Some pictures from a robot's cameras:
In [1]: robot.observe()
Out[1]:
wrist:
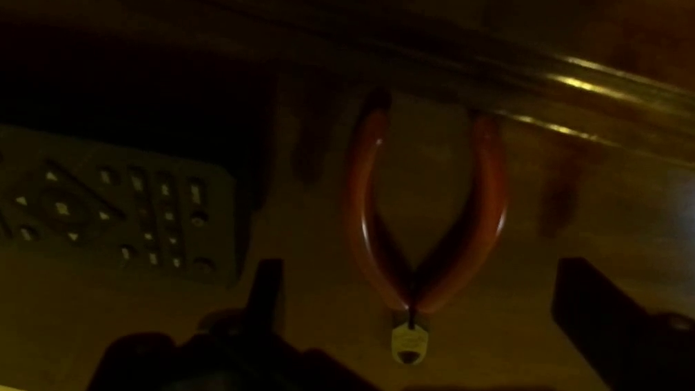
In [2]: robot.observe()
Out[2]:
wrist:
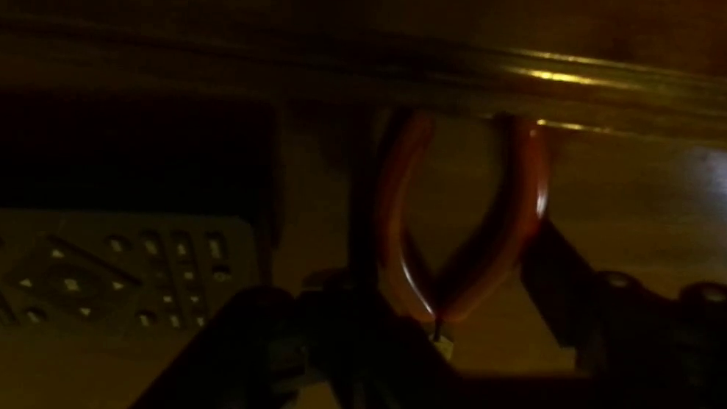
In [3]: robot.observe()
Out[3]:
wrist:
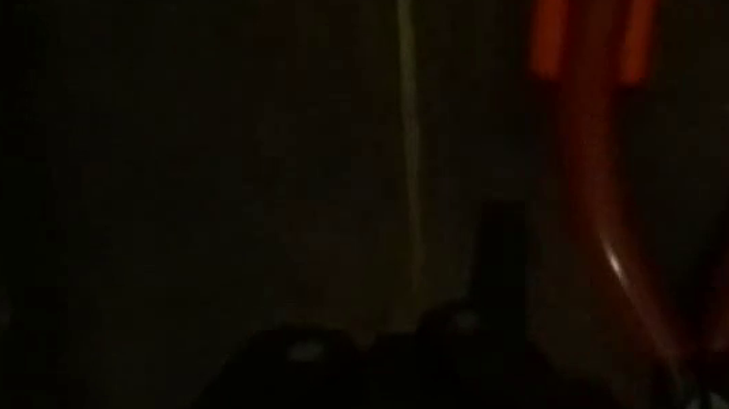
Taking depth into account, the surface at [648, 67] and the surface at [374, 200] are 5.3 centimeters apart.
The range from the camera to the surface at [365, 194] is 17.8 centimeters.
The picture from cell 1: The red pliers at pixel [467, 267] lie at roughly 16.7 centimeters from the camera.
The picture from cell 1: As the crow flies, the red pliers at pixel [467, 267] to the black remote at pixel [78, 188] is 12.0 centimeters.
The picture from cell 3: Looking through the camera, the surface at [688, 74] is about 16.9 centimeters away.
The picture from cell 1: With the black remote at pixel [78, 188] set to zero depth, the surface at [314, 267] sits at 5.7 centimeters.
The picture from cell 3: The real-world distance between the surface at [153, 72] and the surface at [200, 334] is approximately 4.9 centimeters.
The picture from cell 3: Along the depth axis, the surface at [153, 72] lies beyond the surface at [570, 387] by 6.8 centimeters.
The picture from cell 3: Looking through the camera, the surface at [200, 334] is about 18.8 centimeters away.
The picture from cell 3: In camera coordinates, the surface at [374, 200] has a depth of 17.8 centimeters.
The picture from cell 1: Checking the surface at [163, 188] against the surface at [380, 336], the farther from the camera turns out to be the surface at [380, 336].
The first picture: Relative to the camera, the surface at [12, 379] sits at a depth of 29.2 centimeters.
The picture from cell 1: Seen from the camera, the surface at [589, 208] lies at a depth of 16.2 centimeters.
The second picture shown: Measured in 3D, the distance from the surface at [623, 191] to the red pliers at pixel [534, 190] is 3.3 centimeters.
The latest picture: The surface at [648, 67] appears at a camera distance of 16.0 centimeters.
